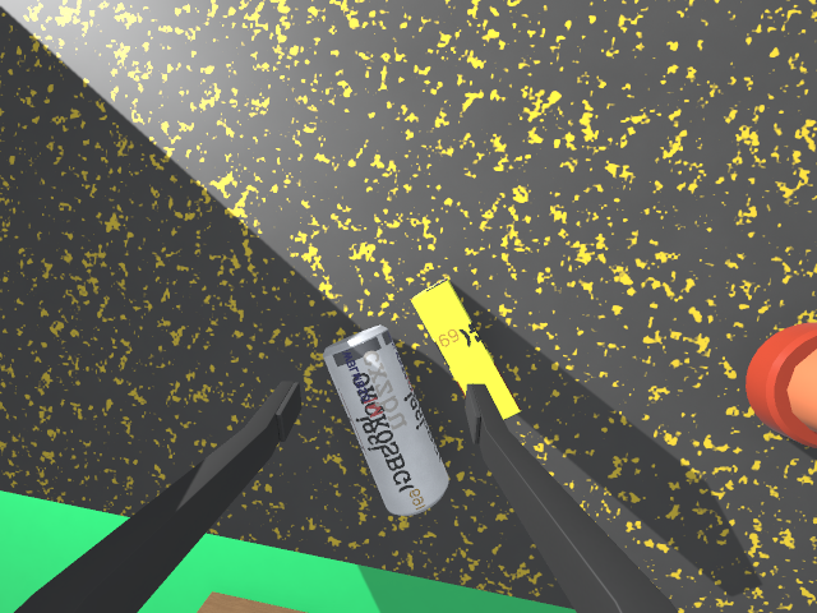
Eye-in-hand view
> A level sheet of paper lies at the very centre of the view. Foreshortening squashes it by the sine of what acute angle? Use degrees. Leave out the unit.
83
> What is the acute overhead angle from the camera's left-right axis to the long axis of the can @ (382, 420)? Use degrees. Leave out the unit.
68
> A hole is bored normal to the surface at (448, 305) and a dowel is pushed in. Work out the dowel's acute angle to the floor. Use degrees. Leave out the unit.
90
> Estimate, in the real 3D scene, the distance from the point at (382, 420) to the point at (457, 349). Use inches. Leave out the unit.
4
